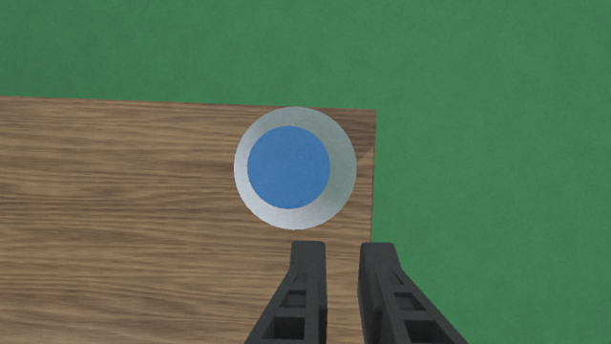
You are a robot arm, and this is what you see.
camera depth of the bottle at column 295, row 167 (inches): 6
closest to lens, the surface at column 262, row 91 or the surface at column 208, row 343: surface at column 208, row 343
the surface at column 73, row 22 camera range (inches): 43
the bottle at column 295, row 167 ↔ the surface at column 486, row 12 distance (inches): 45
closer: the surface at column 486, row 12 or the surface at column 366, row 121: surface at column 366, row 121
spatial distance the surface at column 73, row 22 to the surface at column 208, row 343 (inches): 43
the surface at column 182, row 326 depth (inches): 14
depth reading for the surface at column 460, row 256 (inches): 42
